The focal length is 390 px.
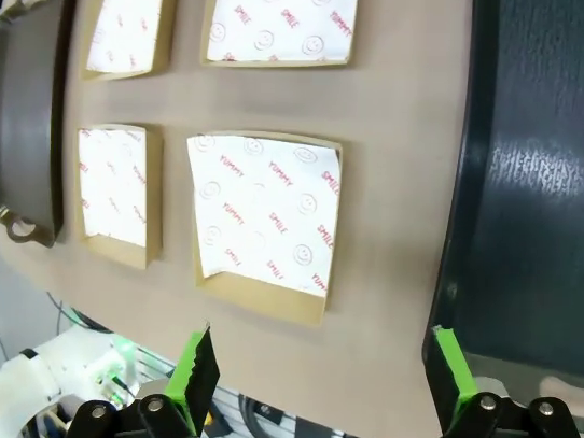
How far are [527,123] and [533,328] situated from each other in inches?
5.96

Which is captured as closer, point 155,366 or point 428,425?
point 428,425

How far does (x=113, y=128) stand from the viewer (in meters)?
0.393

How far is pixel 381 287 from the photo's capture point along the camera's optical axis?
0.303 metres

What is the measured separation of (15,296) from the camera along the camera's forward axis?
98.41 inches

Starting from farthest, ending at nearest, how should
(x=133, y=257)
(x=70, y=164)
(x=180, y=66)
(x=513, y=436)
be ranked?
(x=70, y=164) > (x=133, y=257) > (x=180, y=66) > (x=513, y=436)

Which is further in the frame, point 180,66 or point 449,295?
point 180,66

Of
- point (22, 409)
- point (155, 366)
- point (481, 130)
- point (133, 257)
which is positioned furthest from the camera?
point (155, 366)

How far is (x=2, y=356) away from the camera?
10.336 ft

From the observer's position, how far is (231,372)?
1.304 feet

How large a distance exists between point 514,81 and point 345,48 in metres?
0.127

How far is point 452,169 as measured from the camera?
0.262 meters

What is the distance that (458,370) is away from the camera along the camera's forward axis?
0.342 ft

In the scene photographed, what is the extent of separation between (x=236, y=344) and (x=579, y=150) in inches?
13.92

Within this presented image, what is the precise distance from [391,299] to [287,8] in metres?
0.253

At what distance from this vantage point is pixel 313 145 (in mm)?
297

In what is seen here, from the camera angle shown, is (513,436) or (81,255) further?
(81,255)

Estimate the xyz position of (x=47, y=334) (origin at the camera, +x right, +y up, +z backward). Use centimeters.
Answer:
(-174.2, -79.5, -230.9)

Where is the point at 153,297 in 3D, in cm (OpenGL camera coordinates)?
(-16.2, -9.0, -42.9)

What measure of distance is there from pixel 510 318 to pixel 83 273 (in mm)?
516

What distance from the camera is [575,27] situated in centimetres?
19.3

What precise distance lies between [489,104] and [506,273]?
120mm

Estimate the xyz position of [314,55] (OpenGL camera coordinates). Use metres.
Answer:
(0.016, 0.128, -0.287)
